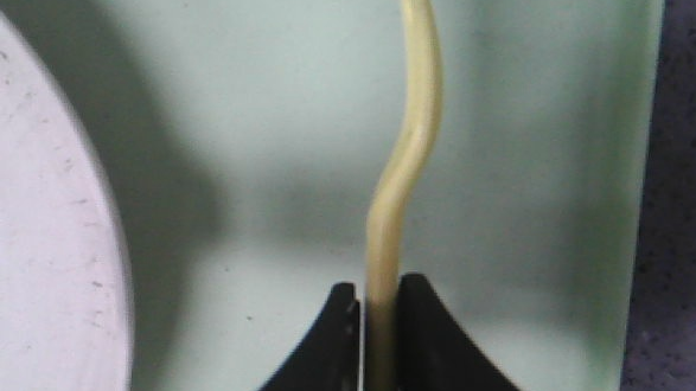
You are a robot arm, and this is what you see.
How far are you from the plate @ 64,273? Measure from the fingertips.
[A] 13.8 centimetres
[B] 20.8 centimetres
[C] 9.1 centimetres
[C] 9.1 centimetres
